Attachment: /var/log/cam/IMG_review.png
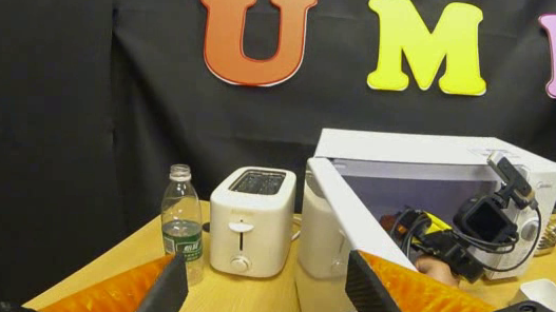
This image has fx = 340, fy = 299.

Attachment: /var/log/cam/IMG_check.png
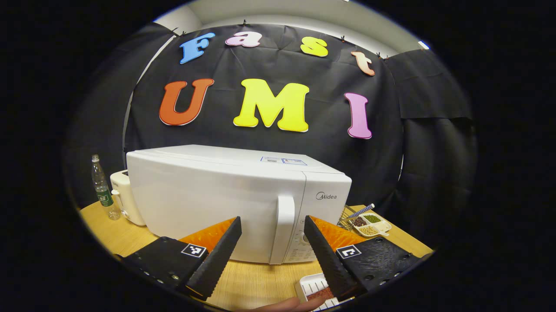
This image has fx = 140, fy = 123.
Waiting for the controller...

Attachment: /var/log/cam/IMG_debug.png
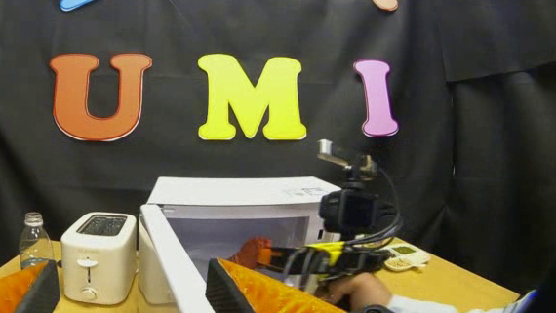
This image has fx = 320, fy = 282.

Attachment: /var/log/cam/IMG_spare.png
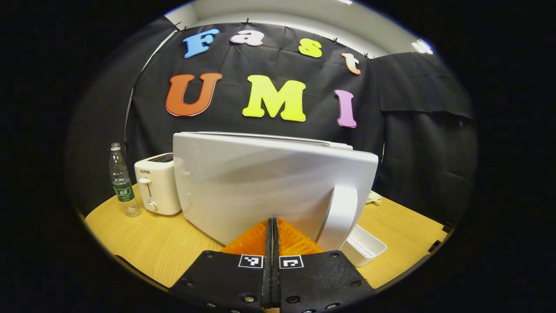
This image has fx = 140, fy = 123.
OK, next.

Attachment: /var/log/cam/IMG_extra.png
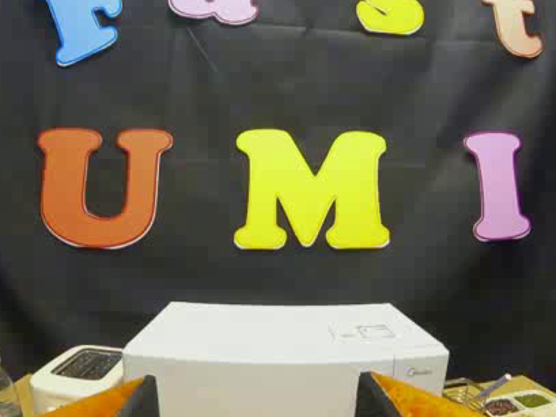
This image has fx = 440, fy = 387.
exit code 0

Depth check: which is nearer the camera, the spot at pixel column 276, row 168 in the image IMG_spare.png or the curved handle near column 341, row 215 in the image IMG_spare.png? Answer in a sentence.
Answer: The curved handle near column 341, row 215 in the image IMG_spare.png is nearer the lens.
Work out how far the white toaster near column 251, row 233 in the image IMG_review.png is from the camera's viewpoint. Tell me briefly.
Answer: Maybe 48.3 cm.
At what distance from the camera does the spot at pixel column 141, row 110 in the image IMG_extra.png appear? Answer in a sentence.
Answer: The spot at pixel column 141, row 110 in the image IMG_extra.png sits about 90.5 cm away.
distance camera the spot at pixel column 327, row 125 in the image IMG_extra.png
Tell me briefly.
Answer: It's roughly 95.0 cm from the lens.
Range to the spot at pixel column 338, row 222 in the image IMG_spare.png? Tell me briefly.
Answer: It's 10.2 cm away.
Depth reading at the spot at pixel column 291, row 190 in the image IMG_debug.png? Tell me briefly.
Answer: Roughly 63.5 cm.
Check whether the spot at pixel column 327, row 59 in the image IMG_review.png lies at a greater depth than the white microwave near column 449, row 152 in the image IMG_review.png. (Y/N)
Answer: Y
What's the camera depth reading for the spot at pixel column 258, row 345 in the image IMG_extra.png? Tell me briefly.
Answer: 51.7 cm or so.
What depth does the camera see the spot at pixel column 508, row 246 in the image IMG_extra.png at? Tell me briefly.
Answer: Close to 93.6 cm.
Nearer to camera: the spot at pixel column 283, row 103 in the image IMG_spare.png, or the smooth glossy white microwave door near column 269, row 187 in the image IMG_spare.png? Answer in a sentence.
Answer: The smooth glossy white microwave door near column 269, row 187 in the image IMG_spare.png is nearer the lens.
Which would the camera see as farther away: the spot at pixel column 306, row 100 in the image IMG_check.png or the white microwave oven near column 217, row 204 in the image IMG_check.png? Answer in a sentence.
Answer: The spot at pixel column 306, row 100 in the image IMG_check.png is further away.
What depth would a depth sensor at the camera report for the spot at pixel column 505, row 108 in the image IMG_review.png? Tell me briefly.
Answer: Approximately 77.6 cm.
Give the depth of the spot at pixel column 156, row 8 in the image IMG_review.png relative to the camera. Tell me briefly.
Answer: Roughly 75.9 cm from the viewpoint.
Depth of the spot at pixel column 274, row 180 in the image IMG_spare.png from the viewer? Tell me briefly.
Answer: I'd estimate 14.1 cm.
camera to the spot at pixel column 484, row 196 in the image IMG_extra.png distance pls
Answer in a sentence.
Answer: The camera is 93.6 cm from the spot at pixel column 484, row 196 in the image IMG_extra.png.
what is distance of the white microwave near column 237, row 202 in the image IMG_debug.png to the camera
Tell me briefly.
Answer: Somewhere near 51.2 cm.
